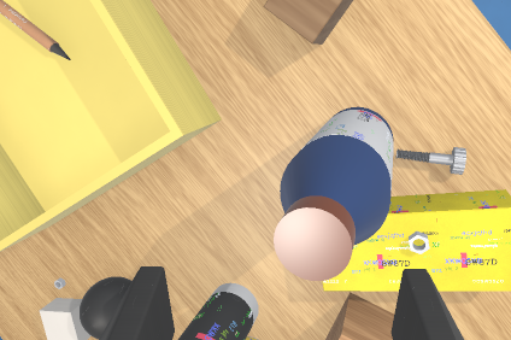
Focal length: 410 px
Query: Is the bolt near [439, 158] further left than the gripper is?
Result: No
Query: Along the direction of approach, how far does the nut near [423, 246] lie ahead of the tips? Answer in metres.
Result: Roughly 0.137 m.
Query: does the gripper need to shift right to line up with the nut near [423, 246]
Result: Yes
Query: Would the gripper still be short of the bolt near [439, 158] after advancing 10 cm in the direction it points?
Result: Yes
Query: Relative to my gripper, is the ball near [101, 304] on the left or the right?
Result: My answer: left.
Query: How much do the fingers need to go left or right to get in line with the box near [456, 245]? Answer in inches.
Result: Estimate: 4.6 in right.
